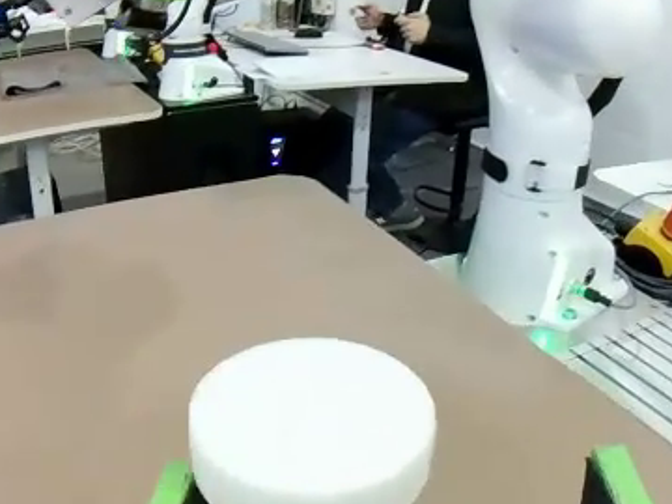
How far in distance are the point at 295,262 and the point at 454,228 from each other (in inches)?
86.66

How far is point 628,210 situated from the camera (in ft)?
3.23

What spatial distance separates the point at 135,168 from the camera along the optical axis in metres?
2.09

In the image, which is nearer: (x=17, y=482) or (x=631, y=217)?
(x=17, y=482)

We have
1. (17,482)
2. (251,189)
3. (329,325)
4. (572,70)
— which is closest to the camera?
(17,482)

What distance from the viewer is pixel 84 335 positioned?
46.4 centimetres

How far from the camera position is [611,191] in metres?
1.03

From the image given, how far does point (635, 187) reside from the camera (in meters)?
1.03

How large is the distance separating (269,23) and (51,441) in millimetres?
2627

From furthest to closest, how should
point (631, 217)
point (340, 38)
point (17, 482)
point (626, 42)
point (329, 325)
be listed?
point (340, 38) > point (631, 217) > point (626, 42) > point (329, 325) > point (17, 482)

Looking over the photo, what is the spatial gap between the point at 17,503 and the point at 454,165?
8.194 feet

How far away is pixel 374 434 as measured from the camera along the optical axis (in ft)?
0.38

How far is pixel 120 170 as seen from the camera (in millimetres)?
2175

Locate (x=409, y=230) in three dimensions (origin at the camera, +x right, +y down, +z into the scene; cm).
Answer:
(30.1, -8.9, 276.7)

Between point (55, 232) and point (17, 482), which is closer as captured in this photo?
point (17, 482)

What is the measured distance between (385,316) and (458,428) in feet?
0.43

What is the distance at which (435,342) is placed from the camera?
0.46 meters

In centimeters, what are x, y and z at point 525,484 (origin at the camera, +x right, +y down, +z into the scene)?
(10.0, 12.4, 33.5)

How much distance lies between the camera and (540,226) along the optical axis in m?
0.68

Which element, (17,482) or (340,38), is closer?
(17,482)

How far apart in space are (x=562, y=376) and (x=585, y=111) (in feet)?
1.14

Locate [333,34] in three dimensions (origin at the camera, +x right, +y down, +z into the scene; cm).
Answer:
(-2.0, -85.1, 255.8)

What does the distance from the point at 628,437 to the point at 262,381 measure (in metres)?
0.32
